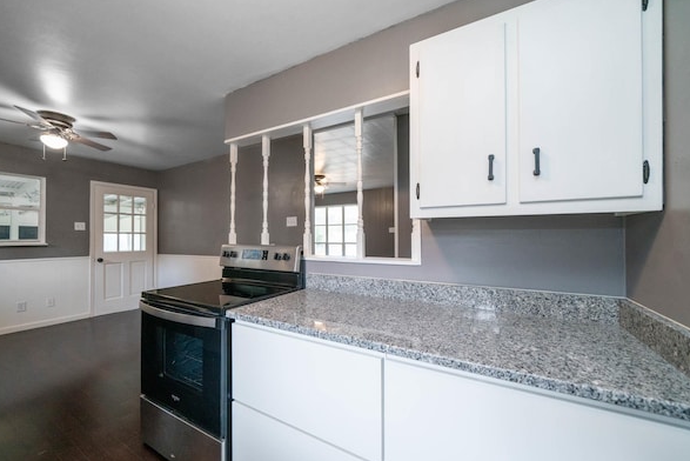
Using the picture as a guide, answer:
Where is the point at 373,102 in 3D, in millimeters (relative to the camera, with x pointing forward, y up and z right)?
(1627, 714, 157)

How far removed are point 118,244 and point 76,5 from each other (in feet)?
13.6

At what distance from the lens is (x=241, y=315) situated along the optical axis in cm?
124

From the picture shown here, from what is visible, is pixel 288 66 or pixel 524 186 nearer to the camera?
pixel 524 186

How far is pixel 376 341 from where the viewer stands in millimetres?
917

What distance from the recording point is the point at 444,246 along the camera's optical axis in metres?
1.45

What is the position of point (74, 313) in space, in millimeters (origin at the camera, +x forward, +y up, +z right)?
(4078, -1198, -3885)

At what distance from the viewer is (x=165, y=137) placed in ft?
11.2

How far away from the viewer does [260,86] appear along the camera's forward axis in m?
2.15

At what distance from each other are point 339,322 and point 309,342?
0.43 ft

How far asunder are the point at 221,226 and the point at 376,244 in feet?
9.27

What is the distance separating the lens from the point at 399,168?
8.59 feet

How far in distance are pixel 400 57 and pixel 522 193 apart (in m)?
1.01

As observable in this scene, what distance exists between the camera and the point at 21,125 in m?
3.00

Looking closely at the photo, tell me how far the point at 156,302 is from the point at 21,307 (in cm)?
385

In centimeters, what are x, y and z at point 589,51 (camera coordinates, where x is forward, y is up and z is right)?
(94, 57, 79)

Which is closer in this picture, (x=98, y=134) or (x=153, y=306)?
(x=153, y=306)

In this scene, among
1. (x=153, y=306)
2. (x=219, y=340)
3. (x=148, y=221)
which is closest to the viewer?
(x=219, y=340)

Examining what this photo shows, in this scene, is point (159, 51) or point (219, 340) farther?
point (159, 51)

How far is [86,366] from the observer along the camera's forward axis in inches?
103

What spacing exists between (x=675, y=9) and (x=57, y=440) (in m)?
3.34

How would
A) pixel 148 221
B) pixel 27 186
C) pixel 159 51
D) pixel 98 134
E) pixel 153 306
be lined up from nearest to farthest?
pixel 153 306 < pixel 159 51 < pixel 98 134 < pixel 27 186 < pixel 148 221

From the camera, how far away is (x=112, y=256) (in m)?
4.51
